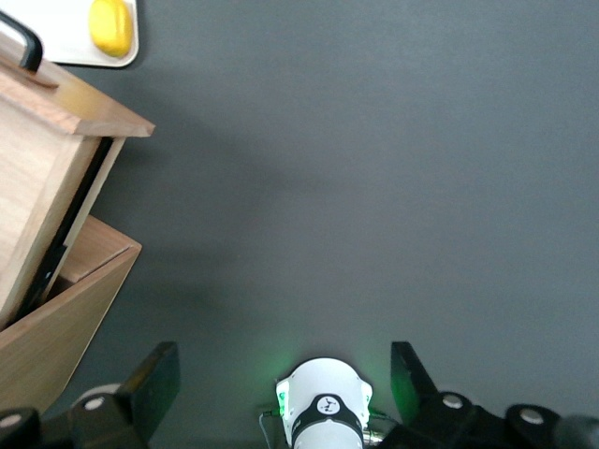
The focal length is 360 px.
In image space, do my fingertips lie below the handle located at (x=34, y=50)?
yes
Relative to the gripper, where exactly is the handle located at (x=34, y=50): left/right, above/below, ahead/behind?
left by 21.0 centimetres / up by 17.6 centimetres / forward by 15.8 centimetres
